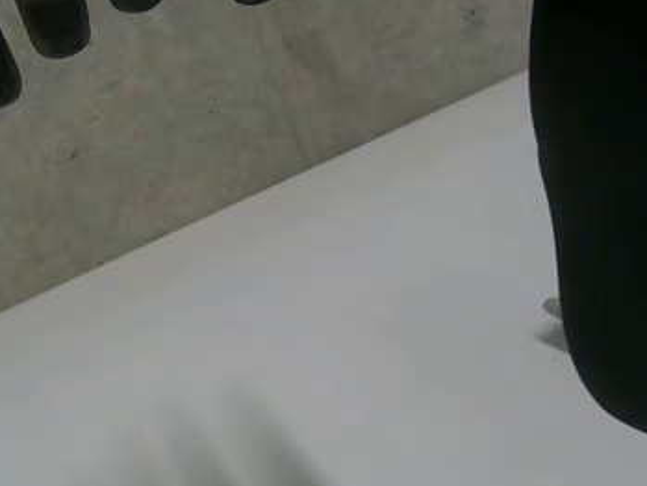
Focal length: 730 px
Q1. Check the photo: how much farther is the spot at pixel (371, 51) than the spot at pixel (282, 210)? In inches, please.
A1. 4.5in

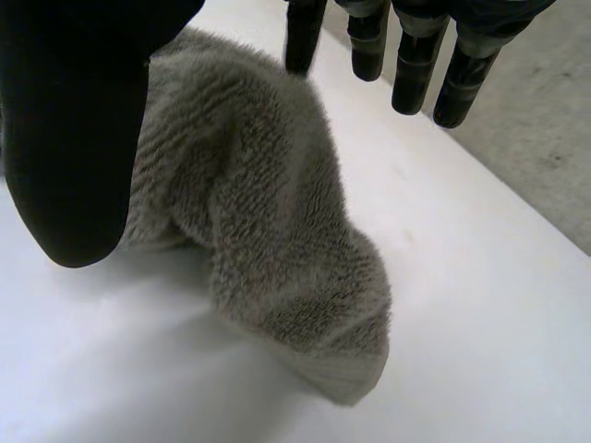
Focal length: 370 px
Q2. Check the photo: how much farther is the spot at pixel (336, 16) than the spot at pixel (583, 232)? In inches, please.
A2. 8.8in

